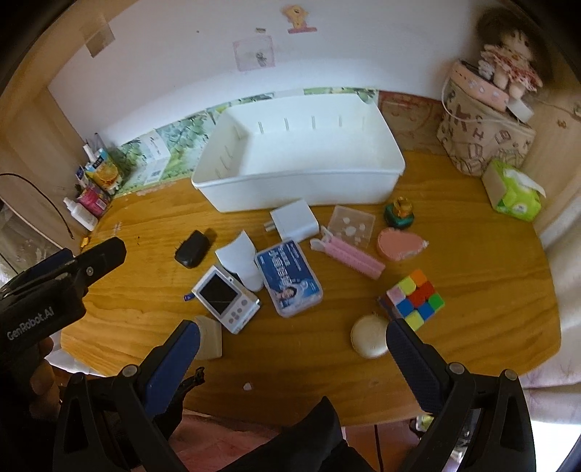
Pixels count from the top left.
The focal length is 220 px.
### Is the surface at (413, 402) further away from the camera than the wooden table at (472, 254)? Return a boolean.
false

